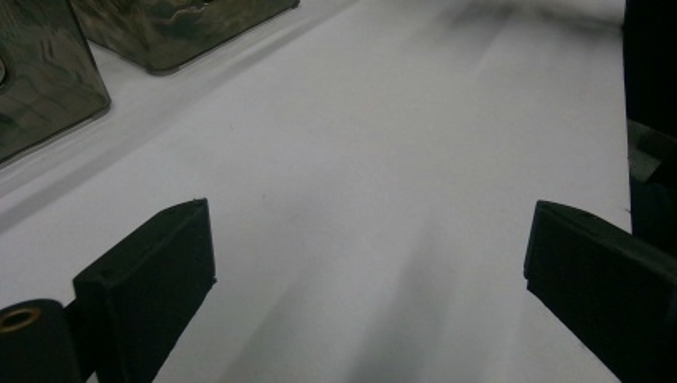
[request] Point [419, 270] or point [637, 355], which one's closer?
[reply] Point [637, 355]
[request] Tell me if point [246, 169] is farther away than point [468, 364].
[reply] Yes
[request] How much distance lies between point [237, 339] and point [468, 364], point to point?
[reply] 3.3 inches
